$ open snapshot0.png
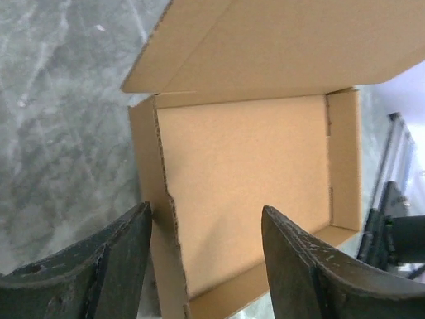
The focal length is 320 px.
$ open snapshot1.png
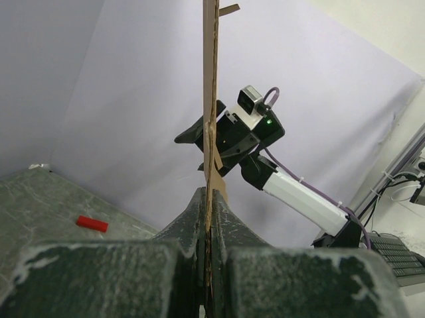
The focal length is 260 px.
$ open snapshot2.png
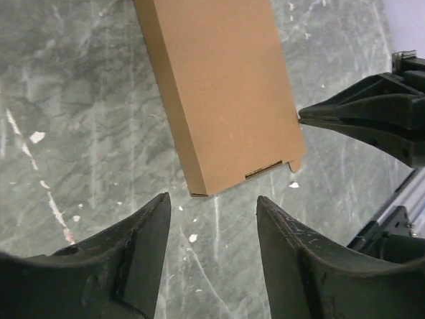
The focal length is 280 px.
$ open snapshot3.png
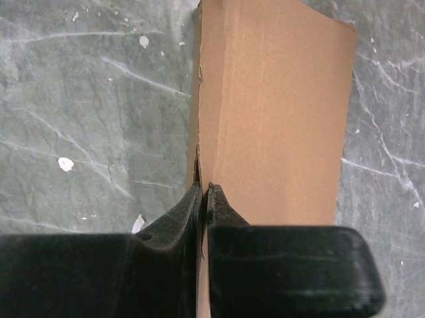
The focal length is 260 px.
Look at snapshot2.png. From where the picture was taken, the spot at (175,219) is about 0.237 m away.
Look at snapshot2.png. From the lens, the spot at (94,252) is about 0.075 m away.
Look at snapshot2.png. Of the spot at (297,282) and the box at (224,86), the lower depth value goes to the spot at (297,282).
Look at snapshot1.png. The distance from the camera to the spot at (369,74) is 0.765 m.
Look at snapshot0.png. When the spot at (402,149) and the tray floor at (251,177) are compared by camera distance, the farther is the spot at (402,149).
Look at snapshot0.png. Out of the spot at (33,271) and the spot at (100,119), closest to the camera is the spot at (33,271).
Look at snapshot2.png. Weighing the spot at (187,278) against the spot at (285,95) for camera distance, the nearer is the spot at (187,278).
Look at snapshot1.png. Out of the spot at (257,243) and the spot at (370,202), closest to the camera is the spot at (257,243).
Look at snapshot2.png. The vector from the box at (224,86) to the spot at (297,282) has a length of 0.191 m.
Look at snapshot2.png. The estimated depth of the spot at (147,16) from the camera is 0.223 m.
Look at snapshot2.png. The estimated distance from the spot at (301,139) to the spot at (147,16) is 0.187 m.
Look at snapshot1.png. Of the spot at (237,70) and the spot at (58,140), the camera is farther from the spot at (58,140).
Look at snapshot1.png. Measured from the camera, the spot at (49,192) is 0.815 m away.
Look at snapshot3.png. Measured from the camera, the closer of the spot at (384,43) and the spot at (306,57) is the spot at (306,57).
